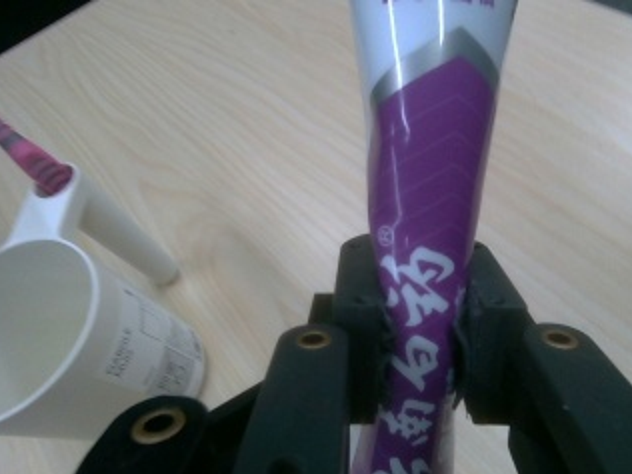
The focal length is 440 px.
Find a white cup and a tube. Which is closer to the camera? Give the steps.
White cup: pixel (29, 299), depth ≈ 20.0 cm
Tube: pixel (431, 43), depth ≈ 6.7 cm
Depths: 6.7 < 20.0
Closer to the camera: tube
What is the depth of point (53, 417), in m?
0.16
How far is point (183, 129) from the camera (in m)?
0.35
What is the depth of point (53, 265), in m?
0.19
